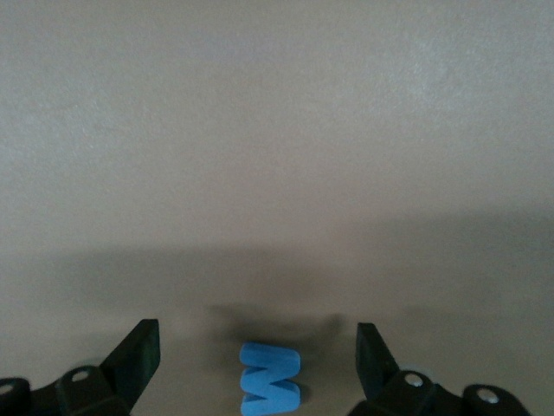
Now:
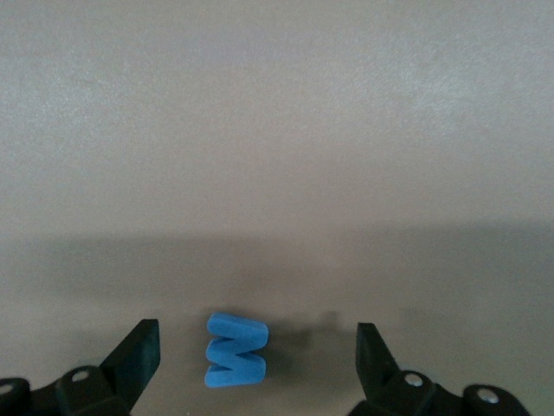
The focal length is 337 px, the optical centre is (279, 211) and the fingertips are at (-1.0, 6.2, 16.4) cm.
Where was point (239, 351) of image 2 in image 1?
[273, 380]
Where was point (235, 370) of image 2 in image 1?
[270, 399]
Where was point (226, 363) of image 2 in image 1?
[260, 392]
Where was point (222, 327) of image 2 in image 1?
[254, 357]
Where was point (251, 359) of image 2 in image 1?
[285, 387]
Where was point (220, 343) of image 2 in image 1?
[253, 373]
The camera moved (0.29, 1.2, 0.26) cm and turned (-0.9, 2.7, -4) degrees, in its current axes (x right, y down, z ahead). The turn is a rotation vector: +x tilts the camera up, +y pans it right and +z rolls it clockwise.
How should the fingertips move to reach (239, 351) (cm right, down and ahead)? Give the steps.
Match in image 1: (273, 380)
Lens distortion: small
Corrected for the turn = (273, 380) rotated by (0.9, -2.7, 4) degrees = (246, 373)
Shift in y = 373 − 351 = 22 px
Pixels from centre = 373 − 211 = 162 px
Depth = (focal length × move down − pixels from centre × move ahead) / shift = (337 × 1.2 − 162 × 0.26) / 22 = (404.4 − 42.12) / 22 = 362.28 / 22 = 16.5 cm
Right of the camera = (x − centre x) × depth / focal length = (239 − 279) × 16.5 / 337 = -2.0 cm
Down from the camera = (y − centre y) × depth / focal length = (351 − 211) × 16.5 / 337 = 6.9 cm
Offset = (right, down, depth) − fingertips = (-2.0, 6.9, 16.5) − (-1.0, 6.2, 16.4) = (-1.0, 0.7, 0.1) cm
If I closed now, would that point be between the fingertips? yes
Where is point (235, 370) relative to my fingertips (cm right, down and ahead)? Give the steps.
Match in image 1: (270, 399)
Lens distortion: small
Corrected for the turn = (270, 399) rotated by (0.9, -2.7, 4) degrees = (241, 391)
Shift in y = 391 − 370 = 21 px
Pixels from centre = 391 − 211 = 180 px
Depth = (focal length × move down − pixels from centre × move ahead) / shift = (337 × 1.2 − 180 × 0.26) / 21 = (404.4 − 46.8) / 21 = 357.6 / 21 = 17.0 cm
Right of the camera = (x − centre x) × depth / focal length = (235 − 279) × 17.0 / 337 = -2.2 cm
Down from the camera = (y − centre y) × depth / focal length = (370 − 211) × 17.0 / 337 = 8.0 cm
Offset = (right, down, depth) − fingertips = (-2.2, 8.0, 17.0) − (-1.0, 6.2, 16.4) = (-1.2, 1.8, 0.6) cm
If I closed now, would that point be between the fingertips? no
